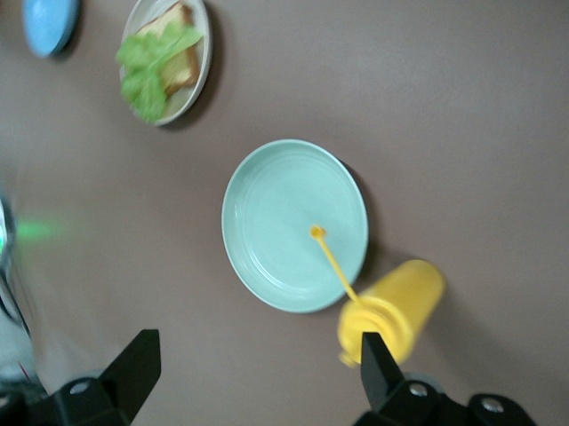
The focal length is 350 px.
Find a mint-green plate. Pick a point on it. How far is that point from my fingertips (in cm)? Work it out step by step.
Where the fingertips would meet: at (263, 339), depth ≈ 16.4 cm
Mint-green plate: at (291, 186), depth ≈ 40.8 cm
Forward = object depth − fingertip depth = 40.8 − 16.4 = 24.4 cm
Right of the fingertips ≈ 1.6 cm
Down from the fingertips ≈ -9.3 cm
Distance = √(forward² + right² + down²) = √(24.4² + 1.6² + (-9.3)²) = 26.2 cm
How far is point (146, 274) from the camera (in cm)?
58.8
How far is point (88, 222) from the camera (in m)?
0.684
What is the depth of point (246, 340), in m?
0.470
